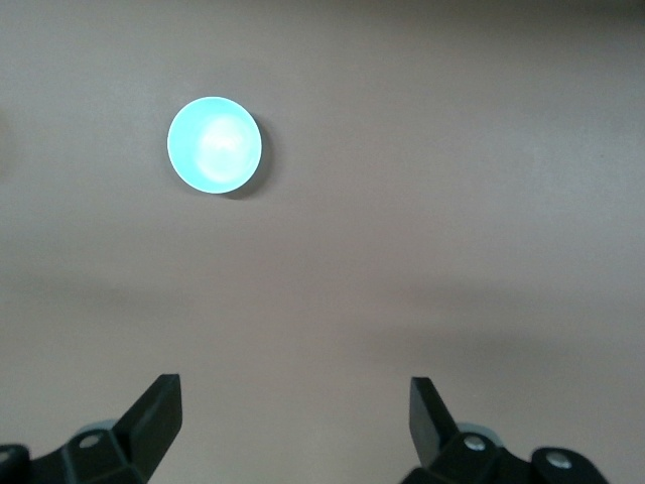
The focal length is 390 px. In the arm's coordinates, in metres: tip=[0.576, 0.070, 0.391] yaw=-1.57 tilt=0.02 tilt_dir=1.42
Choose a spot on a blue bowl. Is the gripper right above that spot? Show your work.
Blue bowl: pixel (214, 133)
Where the gripper would land: (321, 254)
Offset right in the picture ≈ -0.143 m
Offset up in the picture ≈ 0.168 m
Picture right, in the arm's axes = (cos(yaw), sin(yaw)) = (cos(-1.57), sin(-1.57)) = (0.001, -1.000)
Picture up, in the arm's axes = (-sin(yaw), cos(yaw)) = (1.000, 0.001)
Move = offset right * picture right + offset up * picture up = -0.143 * (0.001, -1.000) + 0.168 * (1.000, 0.001) = (0.168, 0.143) m
Goal = tip + move = (0.576, 0.070) + (0.168, 0.143) = (0.744, 0.213) m
Distance to move = sqrt(0.168^2 + 0.143^2) = 0.221 m
Lined up (within 0.02 m)? 0.221 >= 0.02, so no
